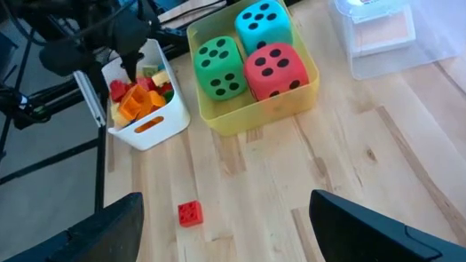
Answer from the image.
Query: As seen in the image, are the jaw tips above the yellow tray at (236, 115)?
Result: No.
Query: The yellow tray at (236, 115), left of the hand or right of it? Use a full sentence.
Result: In this image, the yellow tray sits on the gripper's right.
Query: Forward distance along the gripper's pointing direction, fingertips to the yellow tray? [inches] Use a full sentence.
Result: The along-axis distance from the fingertips to the yellow tray works out to 13.9 in.
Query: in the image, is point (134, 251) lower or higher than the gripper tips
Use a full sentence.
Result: In the image, point (134, 251) appears lower than the gripper tips.
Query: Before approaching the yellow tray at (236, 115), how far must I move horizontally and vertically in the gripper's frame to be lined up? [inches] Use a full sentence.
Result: To center the yellow tray at (236, 115) on the tool axis, the gripper moves 1.4 in to the right and 1.6 in down.
